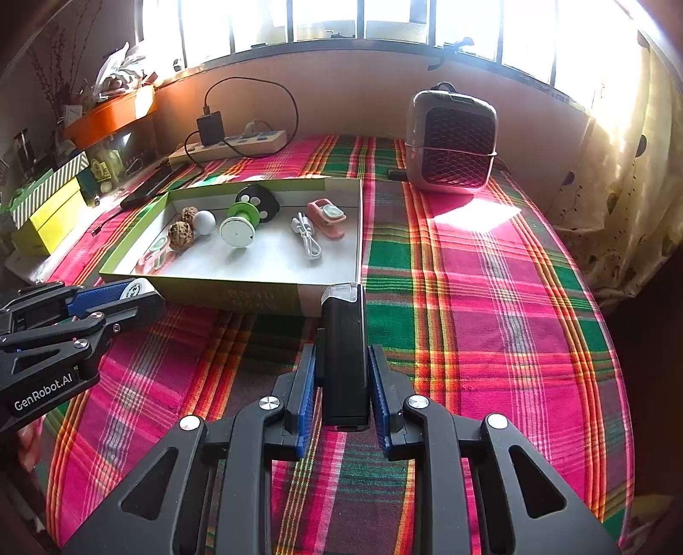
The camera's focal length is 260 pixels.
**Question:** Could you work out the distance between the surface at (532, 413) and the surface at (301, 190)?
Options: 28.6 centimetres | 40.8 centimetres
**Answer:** 28.6 centimetres

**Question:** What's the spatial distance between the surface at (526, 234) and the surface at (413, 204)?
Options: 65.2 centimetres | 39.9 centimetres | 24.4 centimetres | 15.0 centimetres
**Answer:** 15.0 centimetres

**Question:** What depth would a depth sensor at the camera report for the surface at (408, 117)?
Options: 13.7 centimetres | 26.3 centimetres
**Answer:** 26.3 centimetres

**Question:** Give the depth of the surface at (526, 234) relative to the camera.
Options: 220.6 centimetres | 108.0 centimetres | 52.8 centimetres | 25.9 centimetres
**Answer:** 25.9 centimetres

